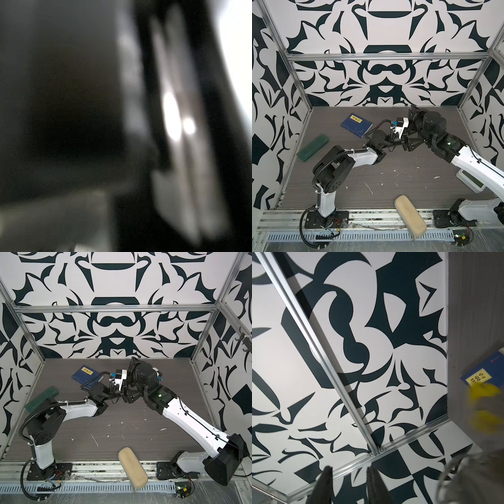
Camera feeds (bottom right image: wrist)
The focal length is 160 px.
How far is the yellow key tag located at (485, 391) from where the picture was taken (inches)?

About 20.3 inches.

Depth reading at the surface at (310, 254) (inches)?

That's 13.9 inches.

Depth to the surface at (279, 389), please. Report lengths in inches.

It's roughly 18.1 inches from the lens.

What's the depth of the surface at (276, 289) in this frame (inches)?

Maybe 13.7 inches.

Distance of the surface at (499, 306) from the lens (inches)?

Roughly 15.4 inches.

